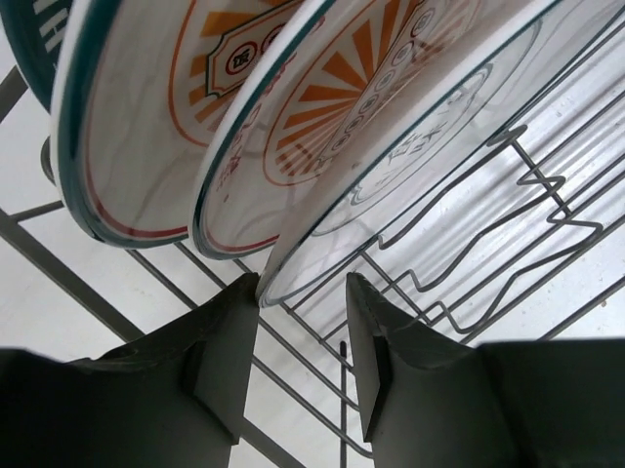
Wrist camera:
- Which is the closer of the two, point x=302, y=101 or point x=49, y=307?
- point x=302, y=101
- How far is point x=332, y=364 from me, looking through this camera?
- 28.7 centimeters
- Roughly how much farther back than point x=147, y=194 is point x=350, y=369?
- 16.0 centimeters
- Please tell me the depth of point x=539, y=169 as seen from the camera.
- 24.9 centimeters
- What's the camera's distance to point x=576, y=324?
- 28.0 centimeters
